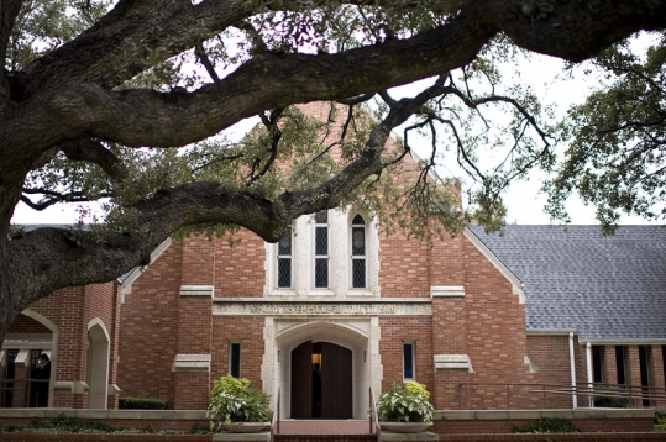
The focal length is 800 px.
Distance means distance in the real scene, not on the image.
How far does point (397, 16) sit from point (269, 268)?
45.1 ft

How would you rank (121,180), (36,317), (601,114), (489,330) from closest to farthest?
(121,180), (601,114), (36,317), (489,330)

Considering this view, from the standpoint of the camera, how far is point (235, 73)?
6.79m

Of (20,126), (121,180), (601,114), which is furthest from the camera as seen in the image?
(601,114)

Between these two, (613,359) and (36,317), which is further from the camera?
(613,359)

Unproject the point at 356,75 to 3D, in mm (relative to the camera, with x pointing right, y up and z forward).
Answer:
(192, 1185, 6516)

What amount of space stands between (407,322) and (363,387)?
2.14 metres

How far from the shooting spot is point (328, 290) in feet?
69.7

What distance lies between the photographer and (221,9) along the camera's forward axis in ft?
25.6

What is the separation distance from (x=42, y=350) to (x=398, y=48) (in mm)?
19881

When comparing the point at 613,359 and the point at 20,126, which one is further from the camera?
the point at 613,359

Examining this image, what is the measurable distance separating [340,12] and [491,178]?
7.33m

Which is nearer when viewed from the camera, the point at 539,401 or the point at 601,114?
the point at 601,114

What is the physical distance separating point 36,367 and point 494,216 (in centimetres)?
1505

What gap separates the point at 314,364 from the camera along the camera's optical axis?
76.4ft

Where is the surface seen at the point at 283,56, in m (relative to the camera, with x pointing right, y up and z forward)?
(-0.42, 1.39, 6.73)

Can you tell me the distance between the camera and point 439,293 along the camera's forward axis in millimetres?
20851

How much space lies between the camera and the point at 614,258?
91.0ft

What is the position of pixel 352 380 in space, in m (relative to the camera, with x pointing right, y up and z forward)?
(0.55, -4.43, 22.01)

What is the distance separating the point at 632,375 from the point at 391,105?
14.8 meters

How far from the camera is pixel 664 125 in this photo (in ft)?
44.3

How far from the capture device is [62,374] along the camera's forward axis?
1752 centimetres

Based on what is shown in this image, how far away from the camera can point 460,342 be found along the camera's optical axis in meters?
20.6
